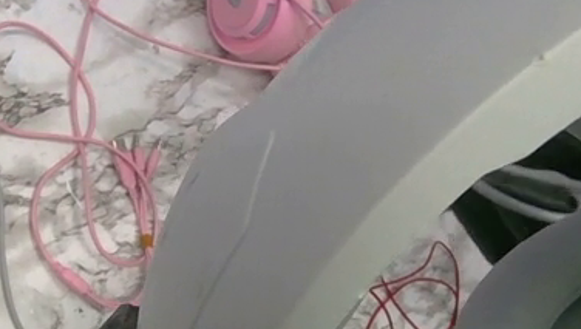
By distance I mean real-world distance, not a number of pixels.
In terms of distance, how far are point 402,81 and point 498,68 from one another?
0.034ft

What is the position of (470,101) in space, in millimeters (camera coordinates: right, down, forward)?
(19, -6, 74)

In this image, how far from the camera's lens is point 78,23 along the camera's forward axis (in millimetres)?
564

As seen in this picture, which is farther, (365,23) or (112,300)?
(112,300)

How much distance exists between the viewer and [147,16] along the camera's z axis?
612mm

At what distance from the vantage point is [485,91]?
0.073 metres

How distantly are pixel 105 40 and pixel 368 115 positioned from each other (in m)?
0.536

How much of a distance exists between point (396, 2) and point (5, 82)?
1.601ft

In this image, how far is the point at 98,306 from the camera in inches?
20.46

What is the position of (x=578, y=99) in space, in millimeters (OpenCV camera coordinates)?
(30, -7, 75)

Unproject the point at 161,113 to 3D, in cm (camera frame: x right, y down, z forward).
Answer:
(-11.6, -4.5, 59.9)

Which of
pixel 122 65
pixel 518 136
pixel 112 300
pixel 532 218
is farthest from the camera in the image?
pixel 122 65

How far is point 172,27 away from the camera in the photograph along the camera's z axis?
0.627 m

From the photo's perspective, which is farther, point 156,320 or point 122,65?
point 122,65

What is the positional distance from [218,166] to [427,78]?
32 mm

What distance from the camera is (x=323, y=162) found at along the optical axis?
0.260ft

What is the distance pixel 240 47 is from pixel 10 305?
30.3 centimetres

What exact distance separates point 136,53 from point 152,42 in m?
0.020

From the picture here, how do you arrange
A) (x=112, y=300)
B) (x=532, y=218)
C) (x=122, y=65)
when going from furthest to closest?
(x=122, y=65), (x=112, y=300), (x=532, y=218)

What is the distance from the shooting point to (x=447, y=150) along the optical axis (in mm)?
73

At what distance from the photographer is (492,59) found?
0.075 meters

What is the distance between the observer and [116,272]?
53.7 centimetres
